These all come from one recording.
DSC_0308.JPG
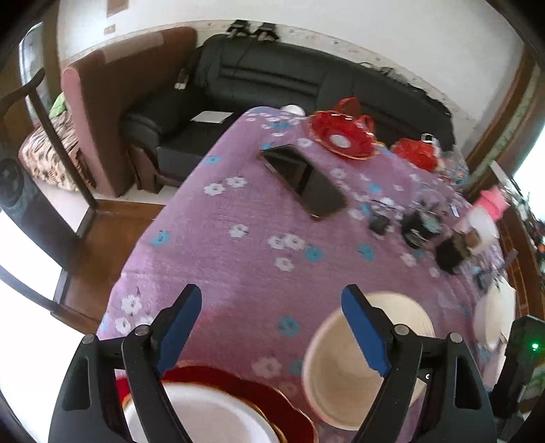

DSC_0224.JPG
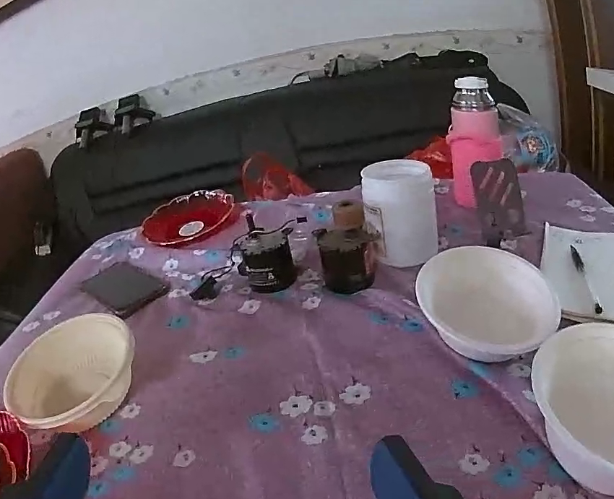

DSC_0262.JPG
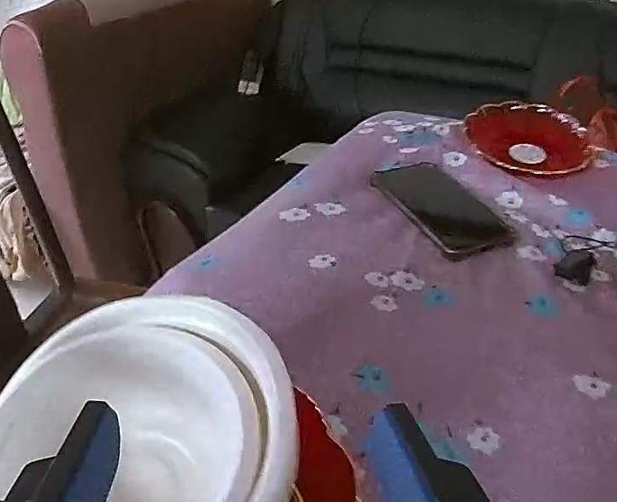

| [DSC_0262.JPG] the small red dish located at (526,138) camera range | 61 cm |
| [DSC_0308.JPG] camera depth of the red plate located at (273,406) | 13 cm |
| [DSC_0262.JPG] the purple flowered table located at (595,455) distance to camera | 27 cm |
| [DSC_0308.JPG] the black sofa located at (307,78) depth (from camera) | 98 cm |
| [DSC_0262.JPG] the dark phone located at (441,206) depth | 49 cm |
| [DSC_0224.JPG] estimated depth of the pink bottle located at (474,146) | 57 cm |
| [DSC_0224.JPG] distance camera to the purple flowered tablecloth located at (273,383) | 37 cm |
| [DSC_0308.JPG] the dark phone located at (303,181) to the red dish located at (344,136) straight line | 22 cm |
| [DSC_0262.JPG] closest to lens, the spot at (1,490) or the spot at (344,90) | the spot at (1,490) |
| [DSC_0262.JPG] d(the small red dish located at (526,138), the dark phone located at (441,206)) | 21 cm |
